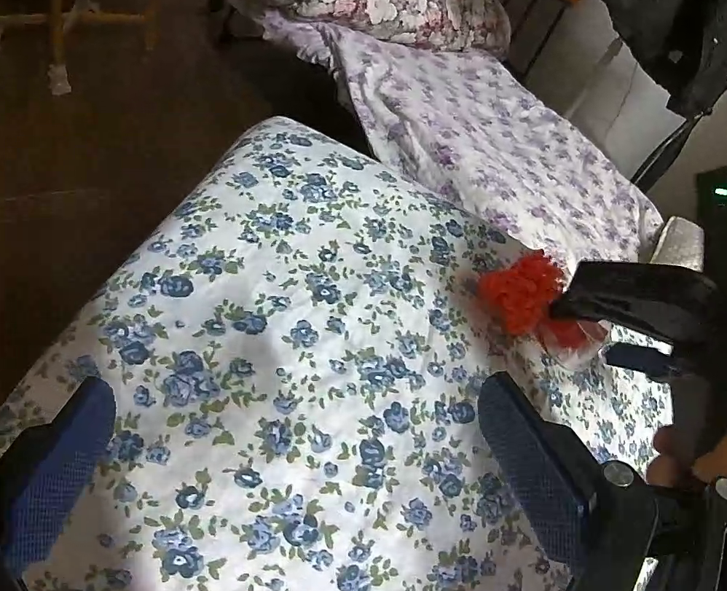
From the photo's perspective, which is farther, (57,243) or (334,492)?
(57,243)

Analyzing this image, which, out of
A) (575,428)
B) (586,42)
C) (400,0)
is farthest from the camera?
(586,42)

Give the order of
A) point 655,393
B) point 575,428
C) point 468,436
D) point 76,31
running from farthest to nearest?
point 76,31
point 655,393
point 575,428
point 468,436

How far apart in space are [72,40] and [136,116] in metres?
0.507

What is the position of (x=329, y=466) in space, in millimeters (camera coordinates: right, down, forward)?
(-13, 78, 193)

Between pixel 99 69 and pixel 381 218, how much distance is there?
1243 mm

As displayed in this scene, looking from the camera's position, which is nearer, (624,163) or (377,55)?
(377,55)

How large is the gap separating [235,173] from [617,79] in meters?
1.479

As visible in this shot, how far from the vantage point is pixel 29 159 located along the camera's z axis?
2.601 feet

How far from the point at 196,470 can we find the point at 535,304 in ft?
0.705

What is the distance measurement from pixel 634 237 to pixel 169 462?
42.08 inches

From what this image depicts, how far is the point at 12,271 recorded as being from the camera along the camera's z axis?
0.663 metres

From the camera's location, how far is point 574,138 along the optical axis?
1.094 meters

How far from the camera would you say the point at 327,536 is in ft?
0.572

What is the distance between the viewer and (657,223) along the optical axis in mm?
940

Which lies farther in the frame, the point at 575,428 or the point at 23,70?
the point at 23,70

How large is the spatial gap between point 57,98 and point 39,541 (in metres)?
1.281

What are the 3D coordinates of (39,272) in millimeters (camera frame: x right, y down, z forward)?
(-611, -32, 692)

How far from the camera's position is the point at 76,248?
75.2 centimetres

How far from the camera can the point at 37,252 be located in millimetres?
706

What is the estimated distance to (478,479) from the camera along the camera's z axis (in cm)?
21.8

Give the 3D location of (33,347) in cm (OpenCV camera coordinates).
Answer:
(-56.5, 10.6, 62.3)

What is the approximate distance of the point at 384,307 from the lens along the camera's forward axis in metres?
0.259
